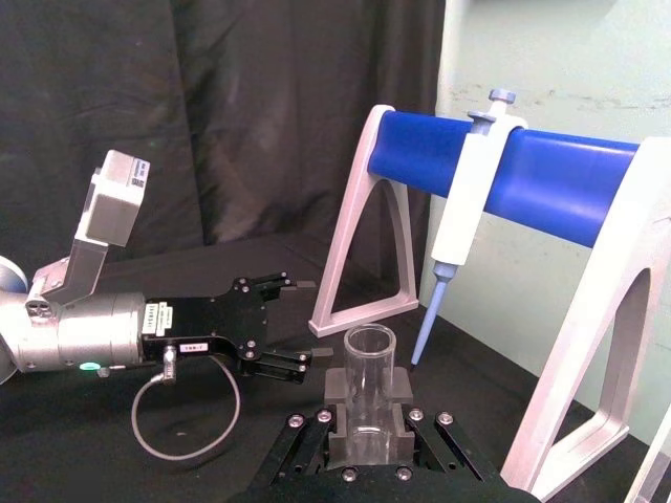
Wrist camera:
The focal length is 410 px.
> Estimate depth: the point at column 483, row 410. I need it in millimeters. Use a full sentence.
The estimated depth of the point at column 483, row 410 from the camera is 412 millimeters.
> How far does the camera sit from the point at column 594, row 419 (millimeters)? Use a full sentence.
The distance between the lens and the point at column 594, row 419 is 379 millimeters.
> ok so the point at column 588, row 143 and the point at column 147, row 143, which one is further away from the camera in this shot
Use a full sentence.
Between the point at column 588, row 143 and the point at column 147, row 143, the one lying at greater depth is the point at column 147, row 143.
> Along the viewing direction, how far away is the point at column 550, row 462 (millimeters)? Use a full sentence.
Looking through the camera, the point at column 550, row 462 is about 340 millimeters away.
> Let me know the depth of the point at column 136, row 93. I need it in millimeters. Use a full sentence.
Measured from the camera, the point at column 136, row 93 is 619 millimeters away.
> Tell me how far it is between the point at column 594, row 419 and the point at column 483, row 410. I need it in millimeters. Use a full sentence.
A straight line from the point at column 594, row 419 to the point at column 483, row 410 would be 97 millimeters long.
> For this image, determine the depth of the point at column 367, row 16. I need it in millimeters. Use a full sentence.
From the look of it, the point at column 367, row 16 is 732 millimeters from the camera.
